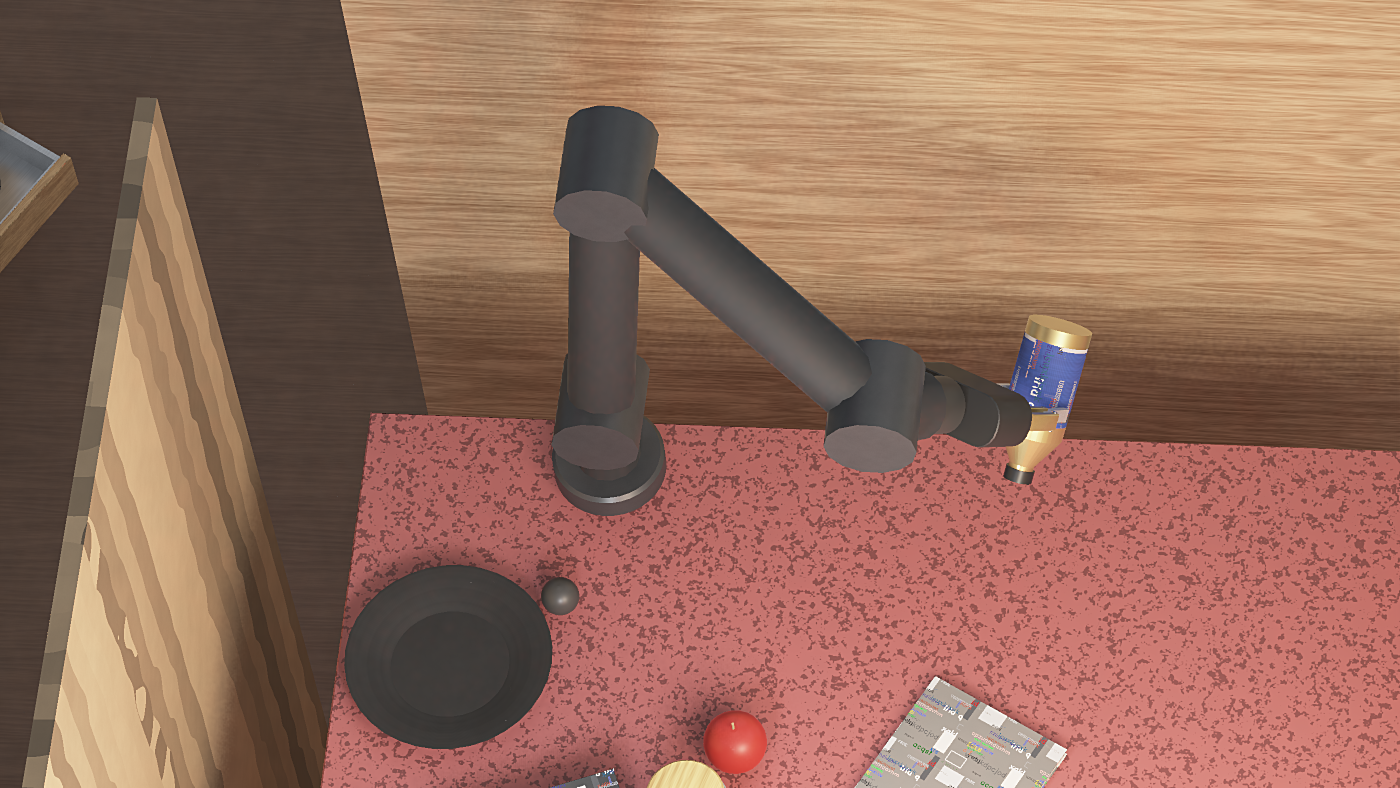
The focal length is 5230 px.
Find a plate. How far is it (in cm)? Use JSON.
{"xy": [448, 657], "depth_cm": 538.7}
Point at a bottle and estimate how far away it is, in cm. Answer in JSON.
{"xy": [1045, 385], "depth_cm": 524.7}
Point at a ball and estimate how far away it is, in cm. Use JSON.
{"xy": [560, 596], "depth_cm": 537.8}
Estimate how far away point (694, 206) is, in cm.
501.2
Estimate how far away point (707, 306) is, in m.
5.032
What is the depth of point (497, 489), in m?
5.492
